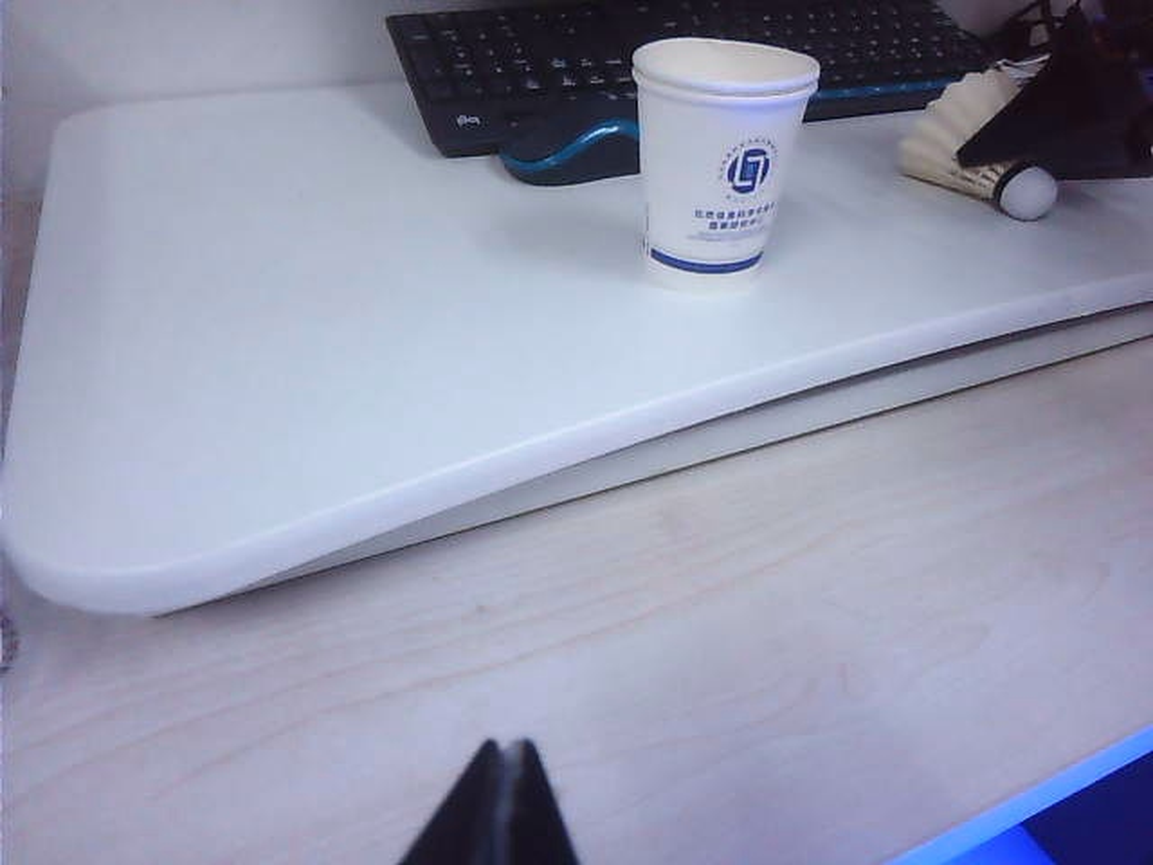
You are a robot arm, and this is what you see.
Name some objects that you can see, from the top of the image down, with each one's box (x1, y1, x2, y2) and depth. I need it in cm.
- black keyboard: [387, 0, 987, 157], 49.7 cm
- white paper cup: [632, 38, 820, 290], 30.1 cm
- black computer mouse: [499, 92, 640, 186], 45.2 cm

